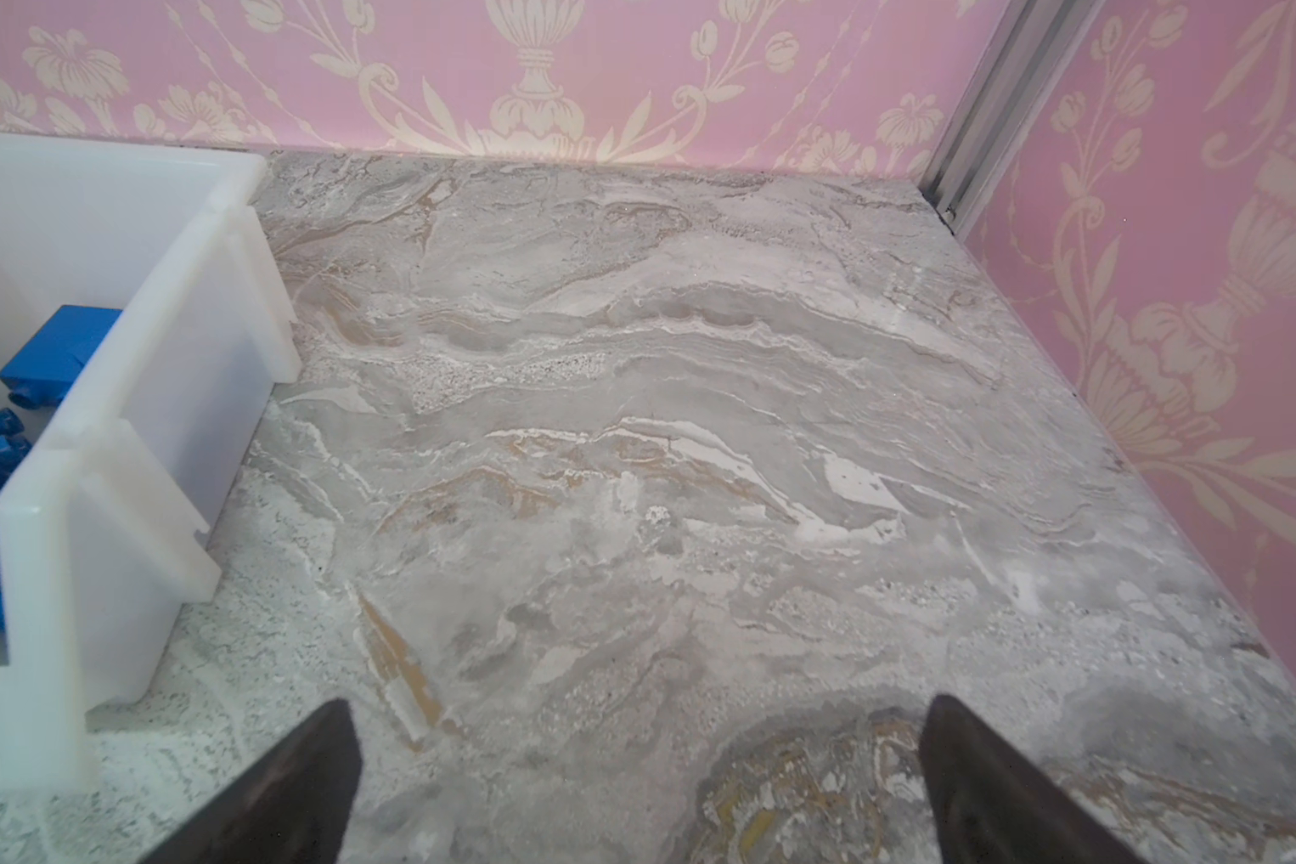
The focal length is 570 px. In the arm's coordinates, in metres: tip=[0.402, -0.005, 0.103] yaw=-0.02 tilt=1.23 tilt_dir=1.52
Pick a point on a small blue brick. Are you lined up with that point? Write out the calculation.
Small blue brick: at (38, 375)
Going straight down, the gripper lands at: (598, 835)
Offset right in the picture ≈ -0.209 m
Offset up in the picture ≈ 0.123 m
Picture right, in the arm's axes = (cos(yaw), sin(yaw)) = (cos(-0.02), sin(-0.02)) = (1.000, -0.020)
Picture up, in the arm's axes = (-sin(yaw), cos(yaw)) = (0.020, 1.000)
Move = offset right × picture right + offset up × picture up = -0.209 × (1.000, -0.020) + 0.123 × (0.020, 1.000) = (-0.207, 0.127) m
Target = tip + move = (0.402, -0.005) + (-0.207, 0.127) = (0.195, 0.122) m
Length of the move = √((-0.207)² + 0.127²) = 0.243 m
Lined up (within 0.02 m)? 0.243 ≥ 0.02, so no
